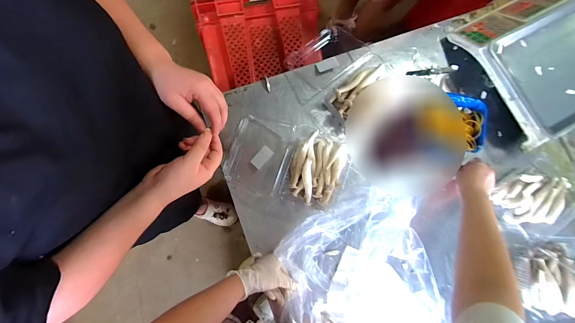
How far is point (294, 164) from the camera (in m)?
0.582
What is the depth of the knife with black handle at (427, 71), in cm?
71.9
